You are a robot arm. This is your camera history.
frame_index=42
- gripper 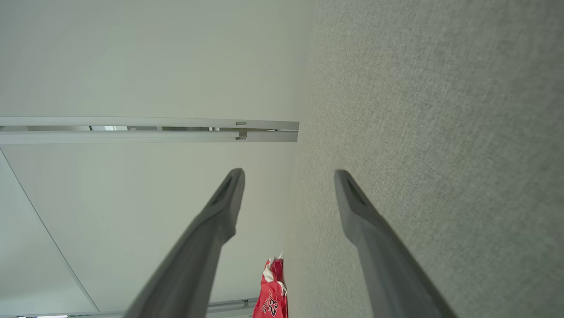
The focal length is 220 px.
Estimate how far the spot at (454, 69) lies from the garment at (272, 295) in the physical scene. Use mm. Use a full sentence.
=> Measured point to point, the garment at (272, 295) and the spot at (454, 69) are 655 mm apart.
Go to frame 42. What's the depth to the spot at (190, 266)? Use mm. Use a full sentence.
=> The spot at (190, 266) is at a depth of 63 mm.
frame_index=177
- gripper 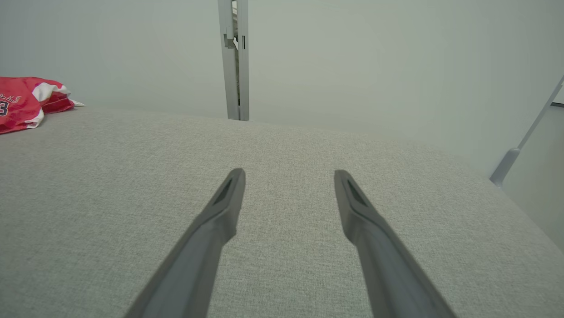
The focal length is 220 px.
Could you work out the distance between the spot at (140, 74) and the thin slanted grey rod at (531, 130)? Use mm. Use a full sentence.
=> Measured in 3D, the distance from the spot at (140, 74) to the thin slanted grey rod at (531, 130) is 1337 mm.
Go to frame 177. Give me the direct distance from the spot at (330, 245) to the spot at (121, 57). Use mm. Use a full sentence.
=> Taking depth into account, the spot at (330, 245) and the spot at (121, 57) are 840 mm apart.
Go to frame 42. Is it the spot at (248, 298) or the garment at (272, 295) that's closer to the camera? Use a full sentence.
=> Comparing the spot at (248, 298) with the garment at (272, 295), the nearer to the camera is the garment at (272, 295).
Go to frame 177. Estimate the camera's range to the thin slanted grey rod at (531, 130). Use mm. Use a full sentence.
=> In camera coordinates, the thin slanted grey rod at (531, 130) has a depth of 728 mm.
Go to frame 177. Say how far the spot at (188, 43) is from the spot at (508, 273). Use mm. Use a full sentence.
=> The real-world distance between the spot at (188, 43) and the spot at (508, 273) is approximately 819 mm.
